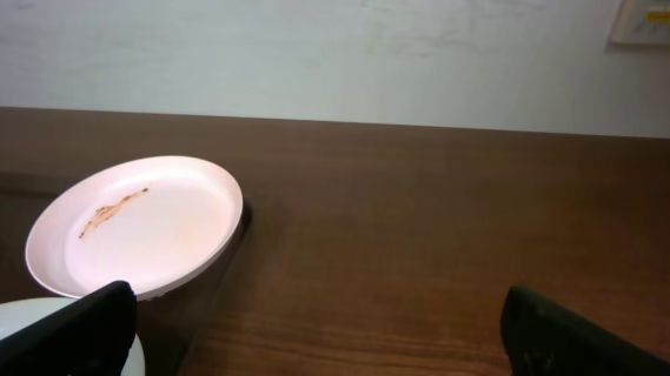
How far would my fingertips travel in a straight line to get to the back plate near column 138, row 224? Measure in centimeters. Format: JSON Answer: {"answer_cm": 33}
